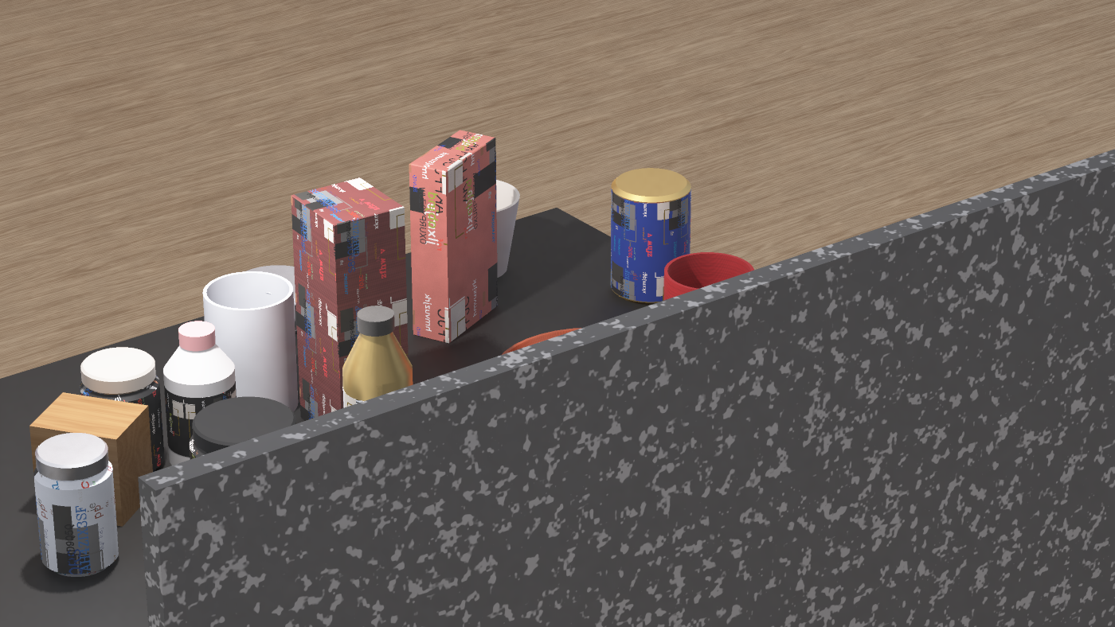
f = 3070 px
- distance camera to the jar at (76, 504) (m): 2.38
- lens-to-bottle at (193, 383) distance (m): 2.53
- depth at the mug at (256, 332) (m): 2.60
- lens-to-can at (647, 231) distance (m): 2.82
